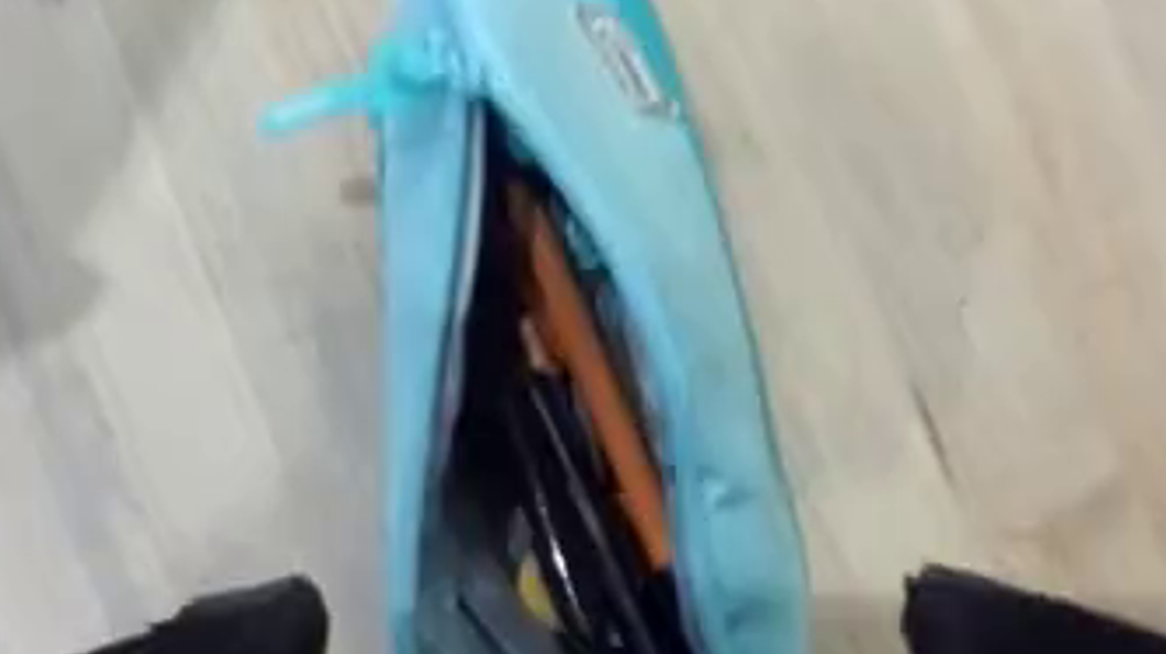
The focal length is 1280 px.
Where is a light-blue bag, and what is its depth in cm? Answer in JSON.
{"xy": [526, 61], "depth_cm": 29.3}
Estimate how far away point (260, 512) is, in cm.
38.5
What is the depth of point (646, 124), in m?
0.33
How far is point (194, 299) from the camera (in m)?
0.39
